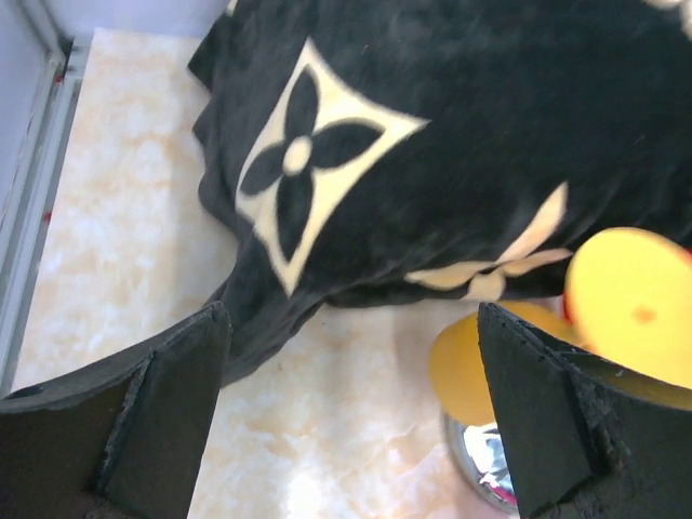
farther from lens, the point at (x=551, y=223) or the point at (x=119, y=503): The point at (x=551, y=223).
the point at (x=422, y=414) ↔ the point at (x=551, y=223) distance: 7.9 inches.
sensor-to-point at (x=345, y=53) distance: 11.1 inches.
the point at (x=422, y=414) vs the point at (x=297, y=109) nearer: The point at (x=297, y=109).
